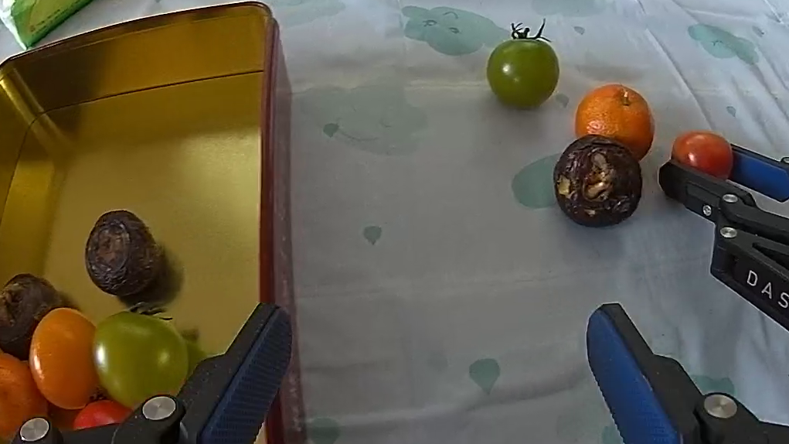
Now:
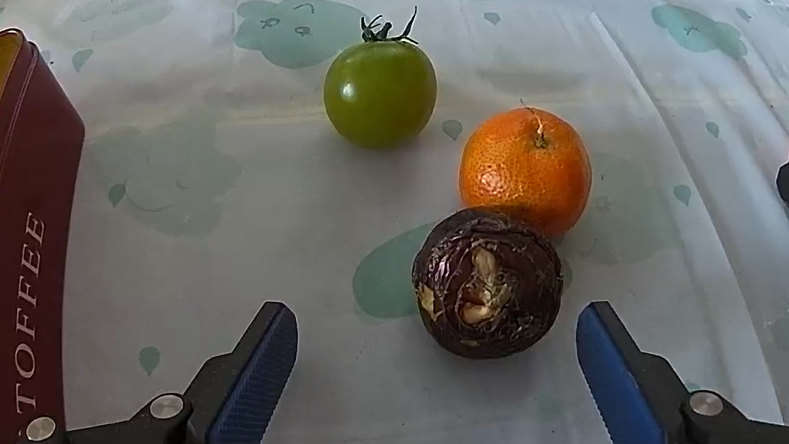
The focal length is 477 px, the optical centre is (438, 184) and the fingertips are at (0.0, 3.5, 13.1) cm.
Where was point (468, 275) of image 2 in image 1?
[590, 168]
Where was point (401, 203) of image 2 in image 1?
[537, 141]
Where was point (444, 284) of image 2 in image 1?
[576, 173]
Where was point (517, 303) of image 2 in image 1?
[618, 185]
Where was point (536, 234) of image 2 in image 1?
[627, 149]
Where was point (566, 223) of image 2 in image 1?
[641, 151]
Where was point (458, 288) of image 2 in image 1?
[584, 175]
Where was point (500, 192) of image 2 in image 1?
[603, 130]
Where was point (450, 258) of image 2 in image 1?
[579, 158]
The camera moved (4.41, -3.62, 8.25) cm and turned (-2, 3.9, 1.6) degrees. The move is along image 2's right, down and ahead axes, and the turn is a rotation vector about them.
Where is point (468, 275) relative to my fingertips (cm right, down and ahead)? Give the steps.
Same point in image 1: (590, 168)
Lens distortion: small
Corrected for the turn = (590, 168) rotated by (2, -3.9, -1.6) degrees = (554, 148)
Shift in y = 148 - 275 = -127 px
Pixels from centre = 148 - 184 = -36 px
Depth = (focal length · move down - pixels from centre · move ahead) / shift = (477 · (-3.62) - (-36) · 8.25) / (-127) = (-1726.74 - (-297)) / (-127) = -1429.74 / (-127) = 11.3 cm
Right of the camera = (x - centre x) · depth / focal length = (468 - 438) · 11.3 / 477 = 0.7 cm
Down from the camera = (y - centre y) · depth / focal length = (275 - 184) · 11.3 / 477 = 2.2 cm
From the fingertips = (right, down, depth) - fingertips = (0.7, 2.2, 11.3) - (0.0, 3.5, 13.1) = (0.7, -1.3, -1.8) cm
Would closing now pinch that exact spot? maybe
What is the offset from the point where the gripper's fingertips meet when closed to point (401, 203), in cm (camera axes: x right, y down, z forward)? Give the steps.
Same point in image 1: (537, 141)
Lens distortion: small
Corrected for the turn = (537, 141) rotated by (2, -3.9, -1.6) degrees = (502, 122)
Shift in x = 502 - 401 = 101 px
Pixels from centre = 502 - 438 = 64 px
Depth = (focal length · move right - pixels from centre · move ahead) / shift = (477 · 4.41 - 64 · 8.25) / 101 = (2103.57 - 528) / 101 = 1575.57 / 101 = 15.6 cm
Right of the camera = (x - centre x) · depth / focal length = (401 - 438) · 15.6 / 477 = -1.2 cm
Down from the camera = (y - centre y) · depth / focal length = (203 - 184) · 15.6 / 477 = 0.6 cm
From the fingertips = (right, down, depth) - fingertips = (-1.2, 0.6, 15.6) - (0.0, 3.5, 13.1) = (-1.2, -2.9, 2.5) cm
Would closing now pinch that exact spot? no
